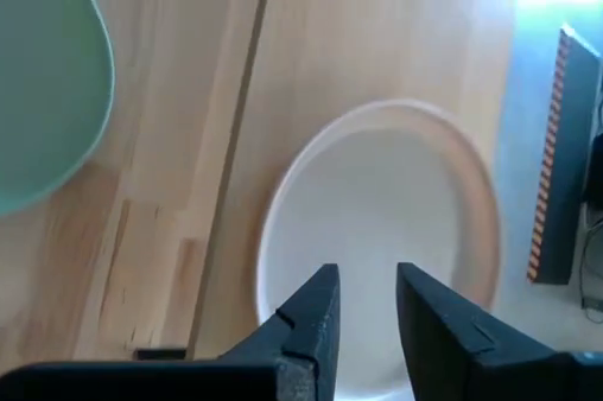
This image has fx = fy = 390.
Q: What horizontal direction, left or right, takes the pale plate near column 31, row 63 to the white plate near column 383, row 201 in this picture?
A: Right.
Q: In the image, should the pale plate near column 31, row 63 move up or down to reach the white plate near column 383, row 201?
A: Down.
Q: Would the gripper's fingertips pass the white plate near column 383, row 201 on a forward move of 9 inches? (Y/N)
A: Y.
